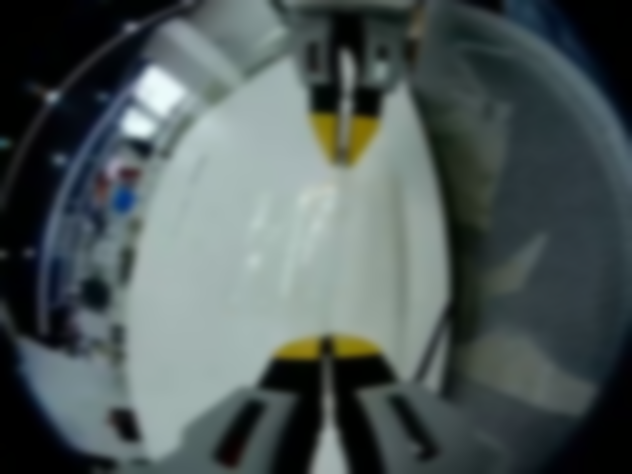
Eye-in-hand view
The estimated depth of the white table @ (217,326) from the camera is 28.6 centimetres.
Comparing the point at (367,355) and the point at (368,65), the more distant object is the point at (368,65).
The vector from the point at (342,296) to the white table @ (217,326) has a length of 21.8 centimetres.
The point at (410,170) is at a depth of 22.0 centimetres.
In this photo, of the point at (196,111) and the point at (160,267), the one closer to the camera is the point at (160,267).
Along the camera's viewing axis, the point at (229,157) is 45.7 centimetres out.
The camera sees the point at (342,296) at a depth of 21.1 centimetres.
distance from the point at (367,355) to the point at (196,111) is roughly 338.6 centimetres
